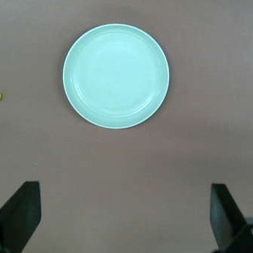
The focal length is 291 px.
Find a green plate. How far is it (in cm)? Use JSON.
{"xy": [116, 75], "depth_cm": 56.4}
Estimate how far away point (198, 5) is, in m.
0.564
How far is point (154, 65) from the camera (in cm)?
56.2
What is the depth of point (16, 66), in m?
0.548
